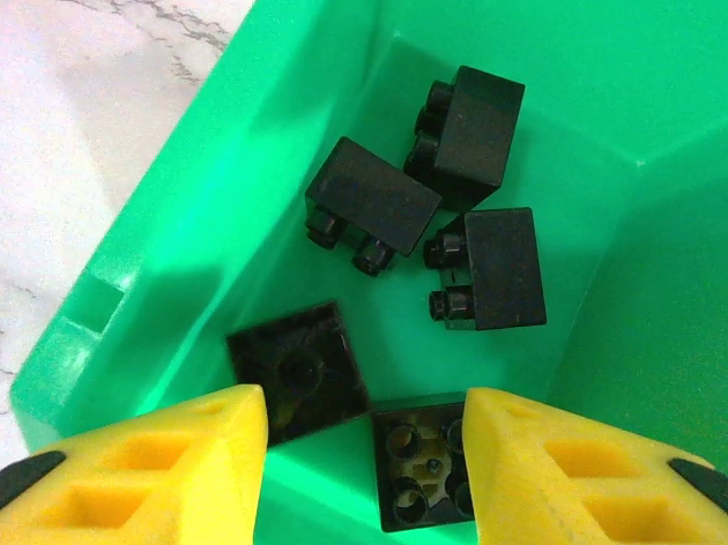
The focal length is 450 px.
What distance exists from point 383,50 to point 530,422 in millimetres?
128

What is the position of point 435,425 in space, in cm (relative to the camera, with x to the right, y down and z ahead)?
(1.9, 4.0, 11.8)

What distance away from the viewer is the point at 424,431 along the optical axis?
11.8 cm

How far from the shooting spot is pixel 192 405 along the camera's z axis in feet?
0.27

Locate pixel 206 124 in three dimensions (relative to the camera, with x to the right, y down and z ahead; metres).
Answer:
(-0.025, -0.023, 0.070)

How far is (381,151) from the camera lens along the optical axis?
0.15 m

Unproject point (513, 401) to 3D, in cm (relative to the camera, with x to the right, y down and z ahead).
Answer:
(2.8, 2.4, 8.4)

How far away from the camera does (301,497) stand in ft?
0.43

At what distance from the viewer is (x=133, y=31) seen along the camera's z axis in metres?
0.15

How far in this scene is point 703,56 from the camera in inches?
4.16

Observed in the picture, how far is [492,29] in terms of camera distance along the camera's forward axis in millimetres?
128

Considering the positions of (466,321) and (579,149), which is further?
(579,149)

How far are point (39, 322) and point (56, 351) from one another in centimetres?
9.4

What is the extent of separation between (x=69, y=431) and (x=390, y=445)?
0.07 m

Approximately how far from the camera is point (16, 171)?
143 mm

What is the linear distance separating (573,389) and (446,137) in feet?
0.28

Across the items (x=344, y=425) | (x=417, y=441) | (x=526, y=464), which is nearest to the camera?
(x=526, y=464)

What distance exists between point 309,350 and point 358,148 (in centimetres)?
5.5

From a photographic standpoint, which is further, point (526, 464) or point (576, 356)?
point (576, 356)

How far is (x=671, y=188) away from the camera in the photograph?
0.13 meters

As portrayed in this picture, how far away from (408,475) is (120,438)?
0.241 ft

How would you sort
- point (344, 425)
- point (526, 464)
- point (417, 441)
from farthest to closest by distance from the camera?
point (344, 425) > point (417, 441) > point (526, 464)

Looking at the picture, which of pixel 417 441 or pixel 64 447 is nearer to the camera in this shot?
pixel 64 447
